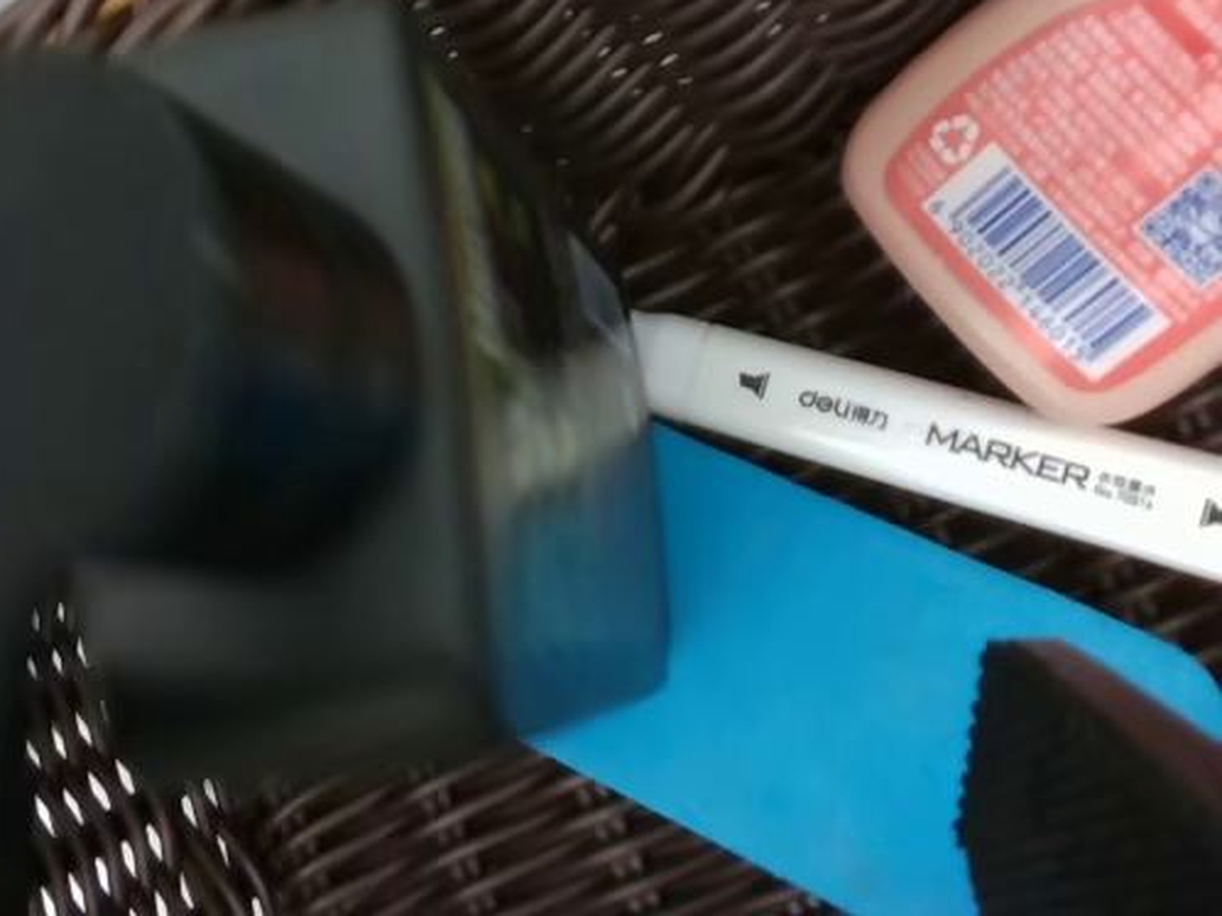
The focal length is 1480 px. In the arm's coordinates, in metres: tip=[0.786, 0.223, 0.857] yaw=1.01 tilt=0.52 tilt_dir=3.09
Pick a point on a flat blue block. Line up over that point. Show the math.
Flat blue block: pixel (831, 682)
Where the gripper would land: (492, 701)
Error right in the picture ~ 0.026 m
Error up in the picture ~ -0.015 m
Picture right, in the arm's axes = (cos(yaw), sin(yaw)) = (cos(1.01), sin(1.01)) = (0.532, 0.847)
Picture up, in the arm's axes = (-sin(yaw), cos(yaw)) = (-0.847, 0.532)
Move = error right * picture right + error up * picture up = 0.026 * (0.532, 0.847) + (-0.015) * (-0.847, 0.532) = (0.027, 0.014) m
New position = tip + move = (0.786, 0.223) + (0.027, 0.014) = (0.813, 0.237) m
Distance to move = sqrt(0.027**2 + 0.014**2) = 0.030 m
Lined up before the move (within 0.02 m)? 0.030 >= 0.02, so no
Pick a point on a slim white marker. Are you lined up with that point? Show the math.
Slim white marker: pixel (929, 446)
Where the gripper would land: (492, 701)
Error right in the picture ~ 0.039 m
Error up in the picture ~ 0.017 m
Picture right, in the arm's axes = (cos(yaw), sin(yaw)) = (cos(1.01), sin(1.01)) = (0.532, 0.847)
Picture up, in the arm's axes = (-sin(yaw), cos(yaw)) = (-0.847, 0.532)
Move = error right * picture right + error up * picture up = 0.039 * (0.532, 0.847) + 0.017 * (-0.847, 0.532) = (0.006, 0.042) m
New position = tip + move = (0.786, 0.223) + (0.006, 0.042) = (0.792, 0.265) m
Distance to move = sqrt(0.006**2 + 0.042**2) = 0.042 m
Lined up (within 0.02 m)? 0.042 >= 0.02, so no
